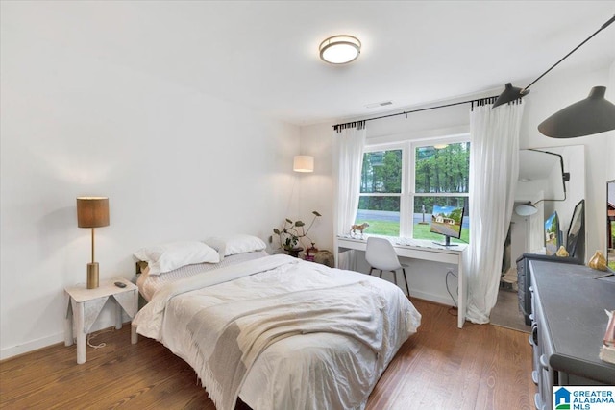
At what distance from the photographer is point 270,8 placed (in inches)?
68.8

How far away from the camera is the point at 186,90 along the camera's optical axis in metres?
3.14

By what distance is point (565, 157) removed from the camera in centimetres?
262

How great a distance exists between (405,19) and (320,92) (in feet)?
4.65

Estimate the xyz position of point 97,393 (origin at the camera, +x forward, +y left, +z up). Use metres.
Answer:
(1.80, 1.41, -1.26)

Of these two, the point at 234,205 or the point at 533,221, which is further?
the point at 234,205

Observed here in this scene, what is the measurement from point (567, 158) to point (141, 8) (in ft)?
12.5

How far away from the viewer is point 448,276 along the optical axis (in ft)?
11.1

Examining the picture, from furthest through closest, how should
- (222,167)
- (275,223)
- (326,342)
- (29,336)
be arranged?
(275,223) > (222,167) > (29,336) > (326,342)

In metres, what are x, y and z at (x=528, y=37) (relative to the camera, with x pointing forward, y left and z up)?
(2.02, -1.66, 1.26)

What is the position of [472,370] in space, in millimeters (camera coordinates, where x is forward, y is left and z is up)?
(2096, -1285, -1289)

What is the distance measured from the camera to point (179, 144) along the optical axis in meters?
3.12

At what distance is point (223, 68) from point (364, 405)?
9.79ft

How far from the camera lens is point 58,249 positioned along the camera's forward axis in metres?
2.34

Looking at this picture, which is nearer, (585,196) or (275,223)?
(585,196)

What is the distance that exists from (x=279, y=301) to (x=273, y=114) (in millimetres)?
2994

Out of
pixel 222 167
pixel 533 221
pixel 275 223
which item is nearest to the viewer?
pixel 533 221

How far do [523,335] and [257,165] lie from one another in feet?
12.1

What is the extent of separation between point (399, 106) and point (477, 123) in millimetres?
967

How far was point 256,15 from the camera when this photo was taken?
183cm

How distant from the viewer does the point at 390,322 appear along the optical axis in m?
2.09

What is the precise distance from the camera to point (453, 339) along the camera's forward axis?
2.57m

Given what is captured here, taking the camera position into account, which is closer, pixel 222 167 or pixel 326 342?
pixel 326 342
